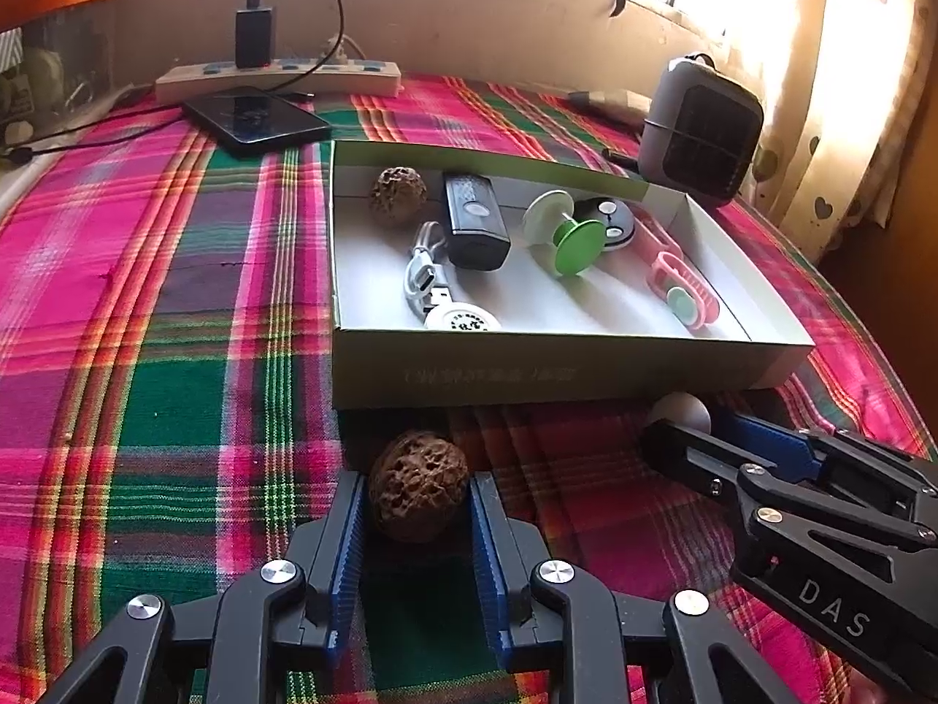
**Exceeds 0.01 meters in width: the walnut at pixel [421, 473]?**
yes

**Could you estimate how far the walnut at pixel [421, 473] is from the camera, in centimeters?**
11.3 centimeters

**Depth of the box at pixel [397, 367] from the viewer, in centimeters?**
13.1 centimeters

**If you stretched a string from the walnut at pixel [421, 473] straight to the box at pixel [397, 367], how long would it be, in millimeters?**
33 millimeters

